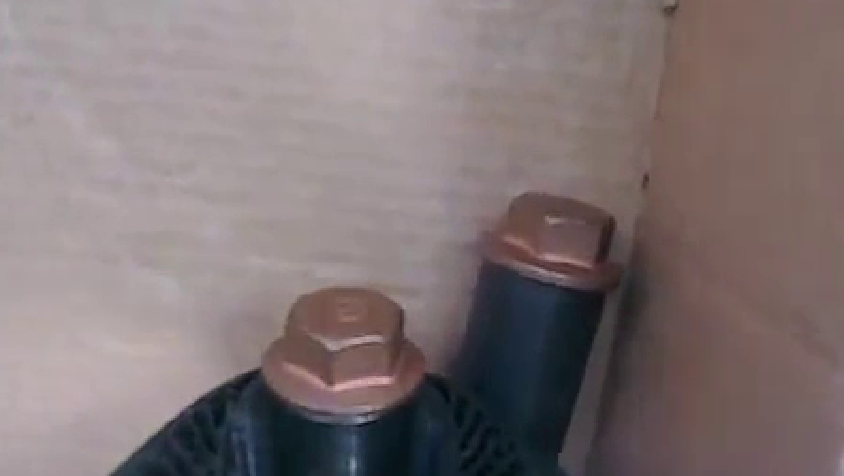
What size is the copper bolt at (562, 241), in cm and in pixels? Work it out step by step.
True size ≈ 1.6 cm
Edge pixels: (497, 225), (608, 253)
Size in the image = √((608 − 497)² + (253 − 225)²) = 114 px
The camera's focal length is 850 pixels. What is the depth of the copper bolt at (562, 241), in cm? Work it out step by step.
Depth = focal length × true size / size in the image = 850 × 1.6 / 114 = 11.9 cm
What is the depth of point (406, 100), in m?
0.131
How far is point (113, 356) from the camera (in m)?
0.142
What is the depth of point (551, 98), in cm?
12.9
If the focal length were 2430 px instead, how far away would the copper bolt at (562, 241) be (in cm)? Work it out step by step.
Depth = focal length × true size / size in the image = 2430 × 1.6 / 114 = 34.1 cm
